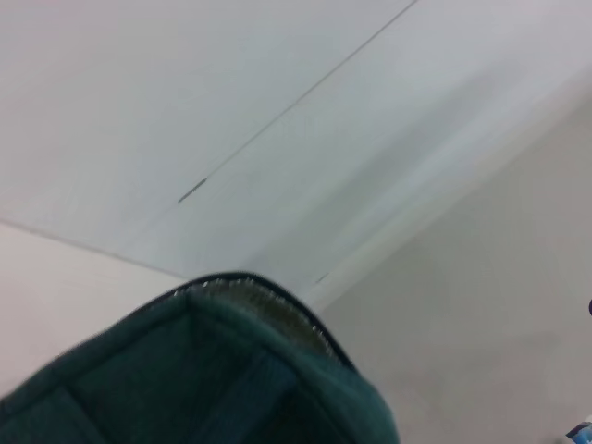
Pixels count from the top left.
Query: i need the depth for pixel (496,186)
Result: 173.0 centimetres
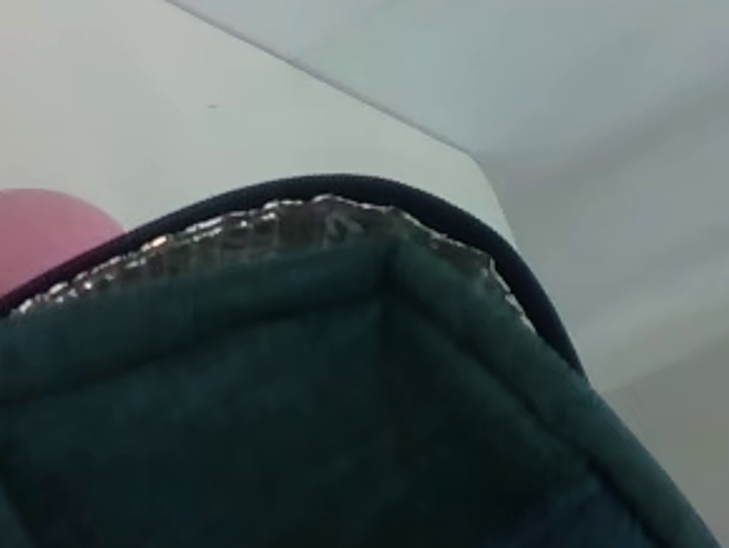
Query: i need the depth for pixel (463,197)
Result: 85.9 centimetres
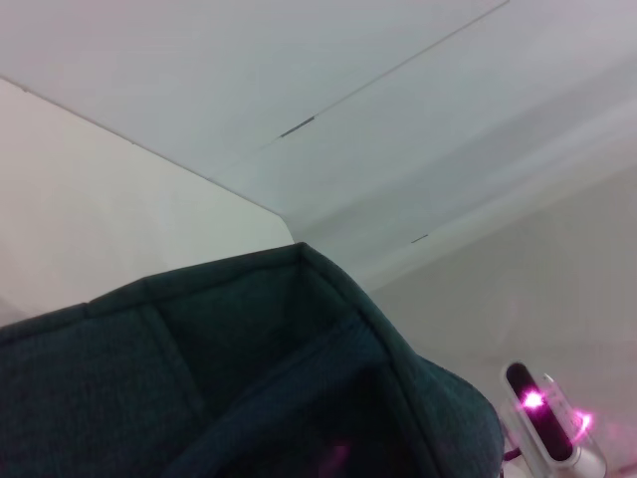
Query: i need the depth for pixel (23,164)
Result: 42.3 centimetres
